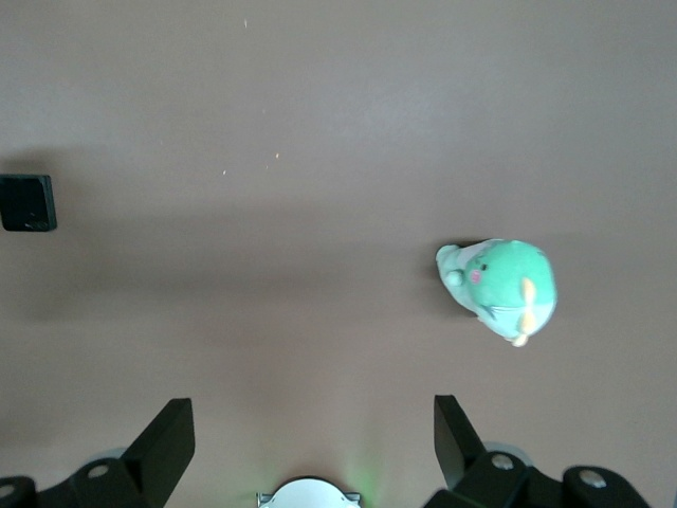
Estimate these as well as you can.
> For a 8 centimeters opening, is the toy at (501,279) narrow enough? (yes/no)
No.
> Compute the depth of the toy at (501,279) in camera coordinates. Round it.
Approximately 46 centimeters.
